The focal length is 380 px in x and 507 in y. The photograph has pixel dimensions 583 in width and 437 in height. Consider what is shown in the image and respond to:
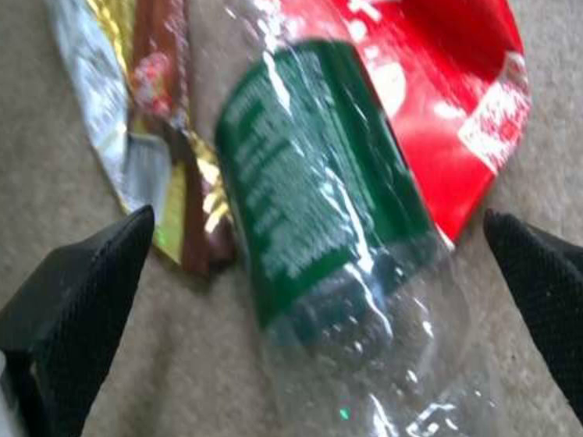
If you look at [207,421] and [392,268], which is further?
[207,421]

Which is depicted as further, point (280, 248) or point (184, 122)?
point (184, 122)

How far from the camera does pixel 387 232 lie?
0.097 metres

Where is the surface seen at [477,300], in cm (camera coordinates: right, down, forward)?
(7.6, 2.5, 15.8)

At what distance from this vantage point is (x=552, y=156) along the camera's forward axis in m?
0.195

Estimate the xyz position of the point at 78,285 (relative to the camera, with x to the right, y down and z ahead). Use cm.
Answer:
(-4.4, 1.0, 7.7)

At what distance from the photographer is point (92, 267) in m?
0.083

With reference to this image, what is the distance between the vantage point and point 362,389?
0.311 ft

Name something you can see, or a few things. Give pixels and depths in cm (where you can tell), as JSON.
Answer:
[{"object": "crushed clear plastic bottle", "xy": [331, 233]}, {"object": "green-labelled bottle", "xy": [316, 195], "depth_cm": 10.0}, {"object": "red wrapper", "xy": [448, 54], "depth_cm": 16.3}]

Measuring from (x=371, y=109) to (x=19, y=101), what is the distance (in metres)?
0.171

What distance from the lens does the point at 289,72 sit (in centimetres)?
11.1

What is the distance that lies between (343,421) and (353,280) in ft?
0.089

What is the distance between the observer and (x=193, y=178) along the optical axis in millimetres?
137

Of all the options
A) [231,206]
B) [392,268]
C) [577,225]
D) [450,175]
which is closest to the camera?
[392,268]

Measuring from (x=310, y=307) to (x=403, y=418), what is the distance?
0.098 ft

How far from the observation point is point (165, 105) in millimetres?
155

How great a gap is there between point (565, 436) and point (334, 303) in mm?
108

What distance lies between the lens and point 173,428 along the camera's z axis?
0.130 m
